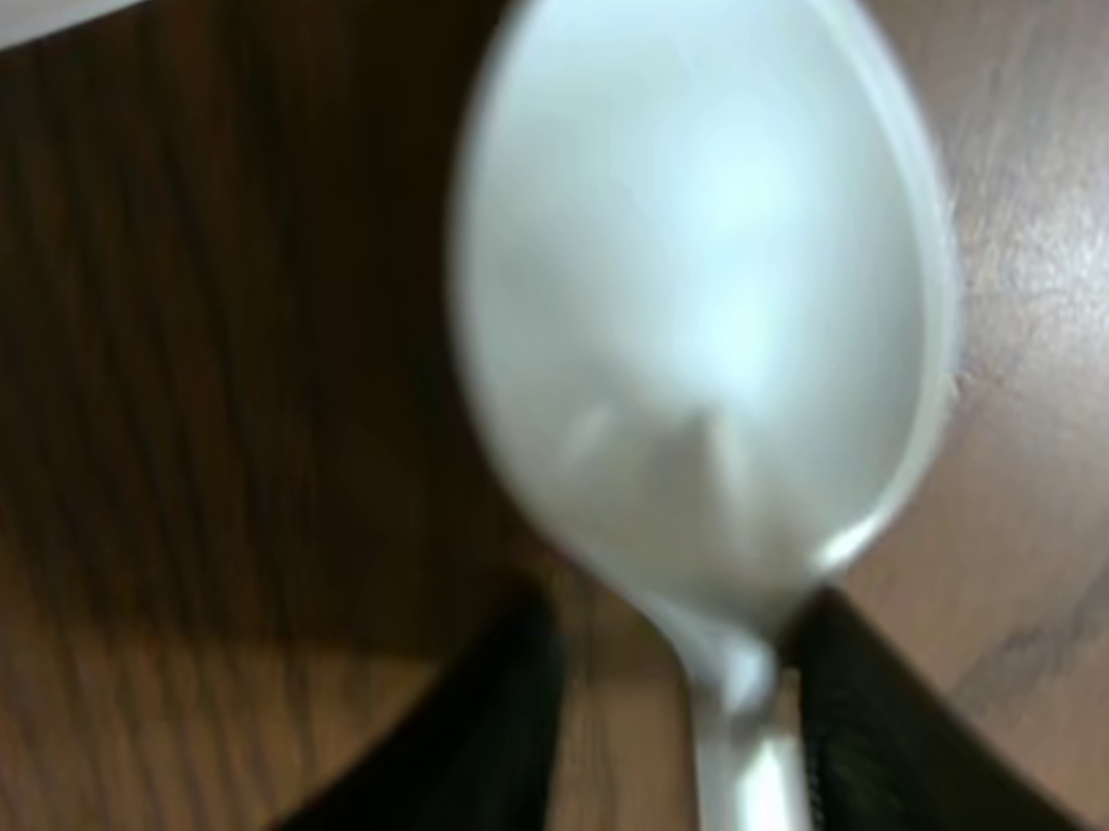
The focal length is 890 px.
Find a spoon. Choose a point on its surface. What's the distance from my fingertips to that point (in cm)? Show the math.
Where the fingertips would meet: at (663, 661), depth ≈ 9.5 cm
Spoon: at (707, 303), depth ≈ 7.5 cm
Forward = object depth − fingertip depth = 7.5 − 9.5 = -2.0 cm
Right of the fingertips ≈ 0.4 cm
Down from the fingertips ≈ -3.8 cm
Total distance = √(forward² + right² + down²) = √((-2.0)² + 0.4² + (-3.8)²) = 4.3 cm
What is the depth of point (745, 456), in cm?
8.1
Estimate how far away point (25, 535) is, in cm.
8.8
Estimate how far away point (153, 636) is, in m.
0.094
